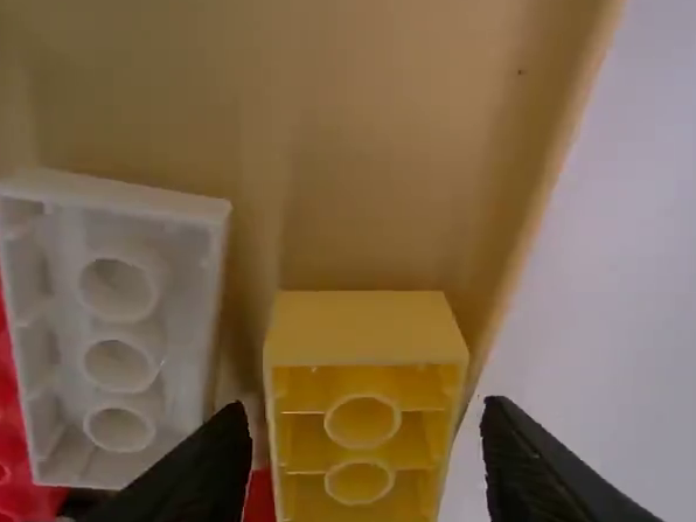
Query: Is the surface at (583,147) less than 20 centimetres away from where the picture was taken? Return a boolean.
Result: True
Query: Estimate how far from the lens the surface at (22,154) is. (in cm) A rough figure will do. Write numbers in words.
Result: Eight centimetres.
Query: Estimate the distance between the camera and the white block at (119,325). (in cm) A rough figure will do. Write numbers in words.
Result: Eight centimetres.
